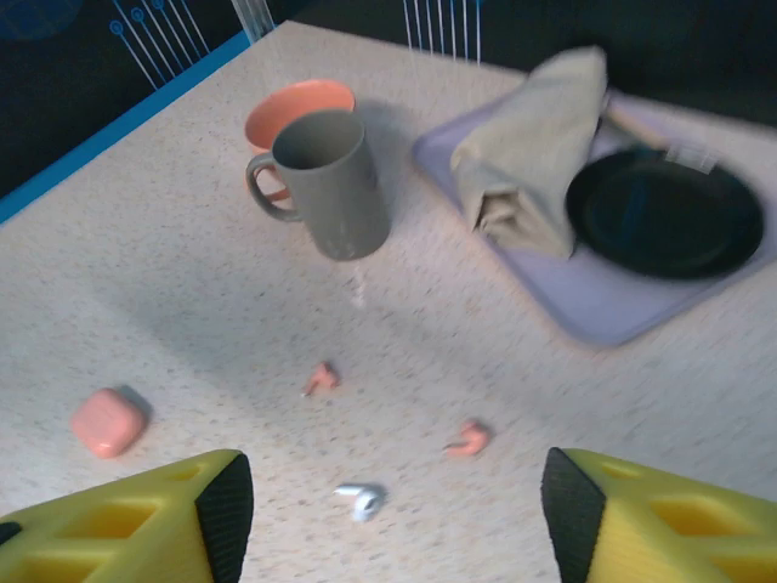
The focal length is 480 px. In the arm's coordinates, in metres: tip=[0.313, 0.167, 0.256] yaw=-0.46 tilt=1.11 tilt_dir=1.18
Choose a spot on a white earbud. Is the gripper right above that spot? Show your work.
White earbud: at (361, 498)
Where the gripper would land: below the image
Gap right in the image ≈ -0.061 m
Gap up in the image ≈ 0.057 m
Image right, in the arm's axes = (cos(yaw), sin(yaw)) = (cos(-0.46), sin(-0.46)) = (0.896, -0.444)
Image up, in the arm's axes = (-sin(yaw), cos(yaw)) = (0.444, 0.896)
Move = gap right · image right + gap up · image up = -0.061 · (0.896, -0.444) + 0.057 · (0.444, 0.896) = (-0.029, 0.078) m
New position = tip + move = (0.313, 0.167) + (-0.029, 0.078) = (0.284, 0.245) m
Distance to move = √((-0.029)² + 0.078²) = 0.083 m
Lined up (within 0.02 m)? 0.083 ≥ 0.02, so no
